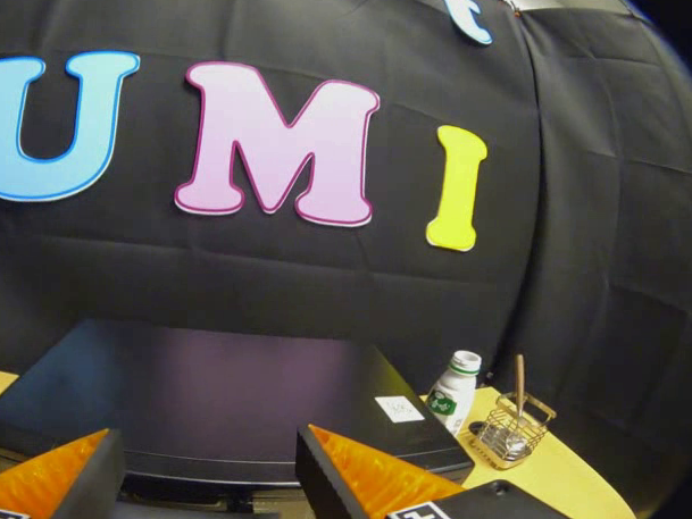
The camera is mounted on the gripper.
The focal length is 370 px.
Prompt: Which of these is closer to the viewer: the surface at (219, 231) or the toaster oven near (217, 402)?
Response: toaster oven near (217, 402)

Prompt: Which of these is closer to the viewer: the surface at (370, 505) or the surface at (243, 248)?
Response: surface at (370, 505)

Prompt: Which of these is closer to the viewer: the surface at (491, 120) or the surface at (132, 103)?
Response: surface at (132, 103)

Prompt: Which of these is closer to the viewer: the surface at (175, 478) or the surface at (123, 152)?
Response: surface at (175, 478)

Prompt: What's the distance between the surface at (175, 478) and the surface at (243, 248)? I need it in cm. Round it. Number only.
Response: 51

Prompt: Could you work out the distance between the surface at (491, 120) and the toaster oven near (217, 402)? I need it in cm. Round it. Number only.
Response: 94

